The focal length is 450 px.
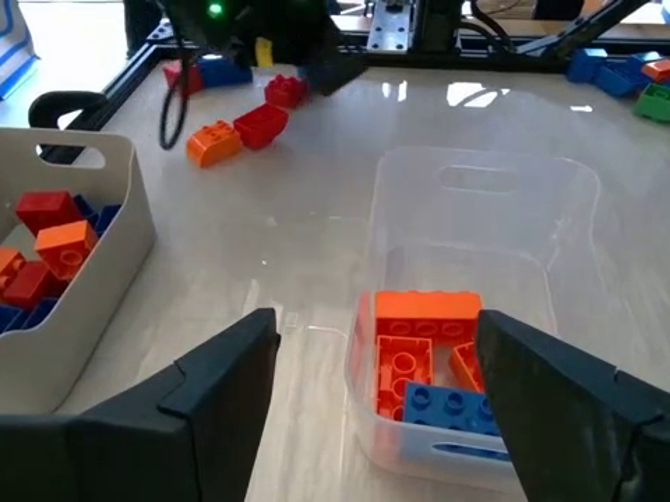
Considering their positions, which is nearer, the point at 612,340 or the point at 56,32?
the point at 612,340

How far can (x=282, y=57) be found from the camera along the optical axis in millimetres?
439

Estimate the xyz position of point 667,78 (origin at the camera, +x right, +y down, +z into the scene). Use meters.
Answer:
(0.356, -0.185, 0.491)

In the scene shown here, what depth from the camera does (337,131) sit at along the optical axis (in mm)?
474

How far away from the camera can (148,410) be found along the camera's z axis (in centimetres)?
6.0

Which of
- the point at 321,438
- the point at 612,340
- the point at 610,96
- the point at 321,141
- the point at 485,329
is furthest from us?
the point at 610,96

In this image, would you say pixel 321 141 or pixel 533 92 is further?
pixel 533 92

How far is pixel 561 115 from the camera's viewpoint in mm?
490

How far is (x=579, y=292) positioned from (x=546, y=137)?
0.661ft

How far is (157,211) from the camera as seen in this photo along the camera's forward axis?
1.286 feet

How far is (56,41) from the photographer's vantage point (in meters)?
2.74

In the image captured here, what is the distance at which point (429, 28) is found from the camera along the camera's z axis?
54.6 cm

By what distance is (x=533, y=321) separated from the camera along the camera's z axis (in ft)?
1.02

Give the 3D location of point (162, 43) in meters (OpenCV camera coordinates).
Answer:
(-0.232, -0.278, 0.599)

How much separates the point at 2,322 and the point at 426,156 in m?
0.30

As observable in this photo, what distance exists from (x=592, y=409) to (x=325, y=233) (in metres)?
0.31

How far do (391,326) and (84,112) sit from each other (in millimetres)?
423
